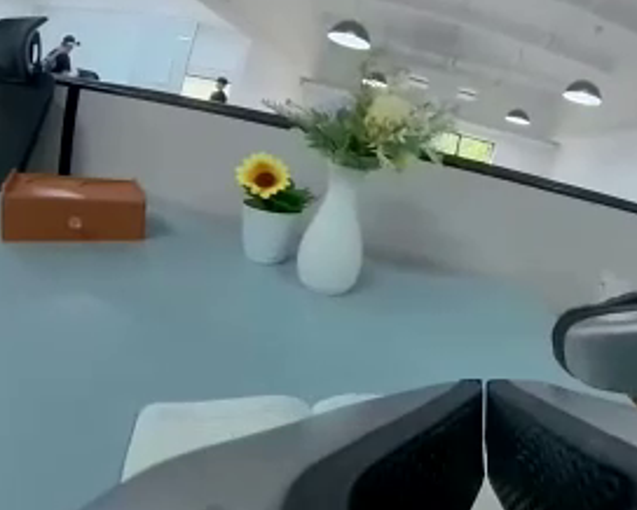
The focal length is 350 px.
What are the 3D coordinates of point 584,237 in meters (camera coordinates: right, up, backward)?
(0.640, 0.030, -0.701)

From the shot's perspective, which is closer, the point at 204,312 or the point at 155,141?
the point at 204,312

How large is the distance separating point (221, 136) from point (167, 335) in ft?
1.831

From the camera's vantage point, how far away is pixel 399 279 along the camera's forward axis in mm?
684

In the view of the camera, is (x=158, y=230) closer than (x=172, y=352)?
No

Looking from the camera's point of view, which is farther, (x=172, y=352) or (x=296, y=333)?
(x=296, y=333)

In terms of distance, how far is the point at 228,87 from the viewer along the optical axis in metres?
5.048

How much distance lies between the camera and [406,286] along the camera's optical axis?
0.653 m

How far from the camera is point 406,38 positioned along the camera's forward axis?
471.8cm

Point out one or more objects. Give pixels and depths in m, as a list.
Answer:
- book (200, 431): 0.301 m

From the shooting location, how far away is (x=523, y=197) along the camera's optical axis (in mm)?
717

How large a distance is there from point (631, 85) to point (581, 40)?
103.2 cm

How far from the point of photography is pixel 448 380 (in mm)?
389

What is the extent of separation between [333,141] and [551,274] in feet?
2.083

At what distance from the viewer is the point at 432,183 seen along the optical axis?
761 millimetres

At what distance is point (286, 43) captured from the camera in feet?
16.028

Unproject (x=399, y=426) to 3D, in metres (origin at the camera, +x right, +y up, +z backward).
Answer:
(0.016, -0.040, -0.079)

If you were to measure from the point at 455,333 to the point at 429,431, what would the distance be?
0.463 meters
